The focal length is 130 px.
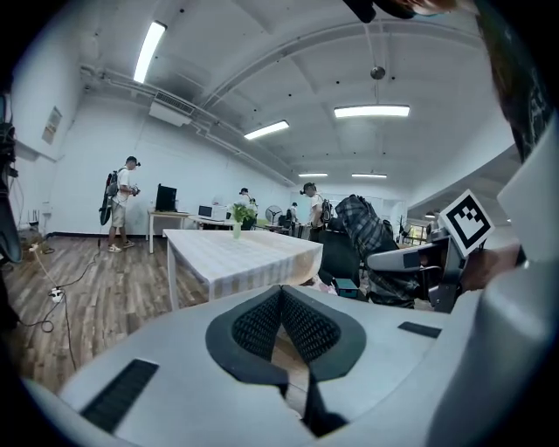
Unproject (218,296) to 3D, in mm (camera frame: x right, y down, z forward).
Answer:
(-206, 245, 383)

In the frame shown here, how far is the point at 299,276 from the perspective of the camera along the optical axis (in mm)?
855

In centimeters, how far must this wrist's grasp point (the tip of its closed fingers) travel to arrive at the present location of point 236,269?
41.8

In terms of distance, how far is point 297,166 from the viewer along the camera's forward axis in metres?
5.63

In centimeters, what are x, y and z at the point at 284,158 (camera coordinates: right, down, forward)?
(15.7, -272.4, 521.7)

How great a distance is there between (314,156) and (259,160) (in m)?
2.12

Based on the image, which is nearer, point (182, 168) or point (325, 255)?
point (325, 255)

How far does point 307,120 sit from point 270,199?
3214mm

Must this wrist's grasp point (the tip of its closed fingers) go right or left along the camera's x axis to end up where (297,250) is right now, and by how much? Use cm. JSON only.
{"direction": "right", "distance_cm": 11.0}

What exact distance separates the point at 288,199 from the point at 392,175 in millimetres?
4660

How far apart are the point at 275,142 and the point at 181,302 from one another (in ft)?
15.91

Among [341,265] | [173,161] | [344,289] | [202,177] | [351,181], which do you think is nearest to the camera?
[344,289]

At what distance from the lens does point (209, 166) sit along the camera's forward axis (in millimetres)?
3217

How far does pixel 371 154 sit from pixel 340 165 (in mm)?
1528

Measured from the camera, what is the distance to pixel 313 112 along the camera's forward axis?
2460 mm

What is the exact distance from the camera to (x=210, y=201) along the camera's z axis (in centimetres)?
344.6

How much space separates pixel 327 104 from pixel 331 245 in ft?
9.48

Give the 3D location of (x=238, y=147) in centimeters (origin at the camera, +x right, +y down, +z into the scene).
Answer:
(-117.6, -208.2, 326.9)

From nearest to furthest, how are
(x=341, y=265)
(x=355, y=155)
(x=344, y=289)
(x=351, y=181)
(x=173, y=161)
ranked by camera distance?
(x=344, y=289), (x=341, y=265), (x=173, y=161), (x=355, y=155), (x=351, y=181)

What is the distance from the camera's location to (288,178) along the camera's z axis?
573.5 cm

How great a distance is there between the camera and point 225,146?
315.0 cm

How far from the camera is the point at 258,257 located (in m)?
0.64

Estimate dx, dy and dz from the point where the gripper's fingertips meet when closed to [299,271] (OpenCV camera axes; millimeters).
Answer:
(117, 272, 745)

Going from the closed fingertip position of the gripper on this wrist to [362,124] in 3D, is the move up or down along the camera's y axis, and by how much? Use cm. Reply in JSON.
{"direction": "up", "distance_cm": 244.5}

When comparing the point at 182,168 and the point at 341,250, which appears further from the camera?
the point at 182,168

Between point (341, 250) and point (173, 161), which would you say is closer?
point (341, 250)

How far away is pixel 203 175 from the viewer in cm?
313.7
